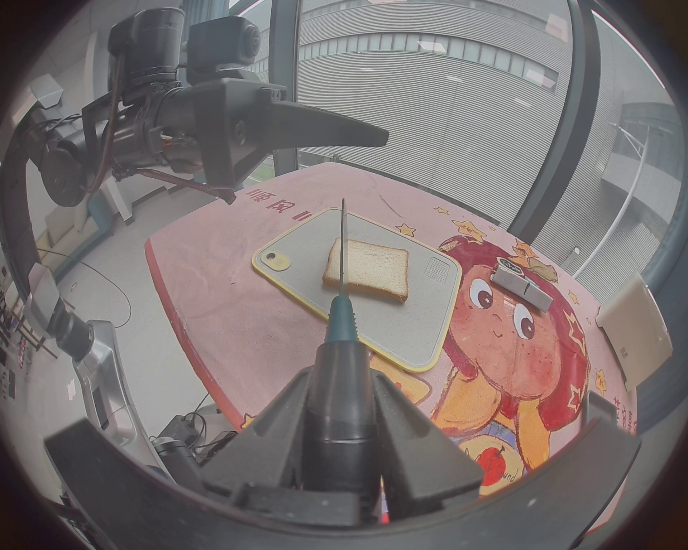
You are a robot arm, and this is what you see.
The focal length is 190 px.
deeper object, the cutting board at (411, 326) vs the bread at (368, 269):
bread
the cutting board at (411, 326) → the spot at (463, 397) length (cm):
9.1
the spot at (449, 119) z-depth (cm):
58.8
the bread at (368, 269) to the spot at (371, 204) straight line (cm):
21.0
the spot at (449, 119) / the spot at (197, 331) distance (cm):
104.9
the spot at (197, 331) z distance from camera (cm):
16.3
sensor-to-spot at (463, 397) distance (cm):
14.0
